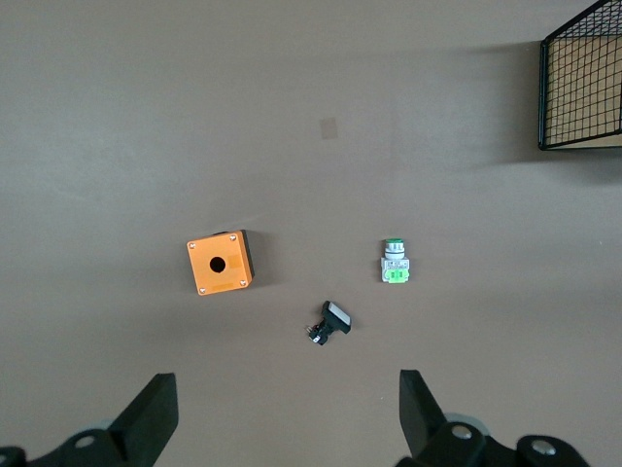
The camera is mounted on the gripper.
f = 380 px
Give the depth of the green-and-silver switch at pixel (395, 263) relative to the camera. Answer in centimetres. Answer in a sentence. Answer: The depth of the green-and-silver switch at pixel (395, 263) is 55.2 cm.
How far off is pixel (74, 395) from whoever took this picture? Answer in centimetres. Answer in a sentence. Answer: Relative to the camera, pixel (74, 395) sits at a depth of 60.4 cm.
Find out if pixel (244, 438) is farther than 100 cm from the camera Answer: No
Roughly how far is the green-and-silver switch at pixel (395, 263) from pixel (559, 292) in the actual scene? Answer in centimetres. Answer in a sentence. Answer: The straight-line distance between the green-and-silver switch at pixel (395, 263) and pixel (559, 292) is 27.4 cm.
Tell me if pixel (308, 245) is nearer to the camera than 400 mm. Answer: No
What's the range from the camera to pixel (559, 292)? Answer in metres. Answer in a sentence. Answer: Relative to the camera, pixel (559, 292) sits at a depth of 0.587 m.
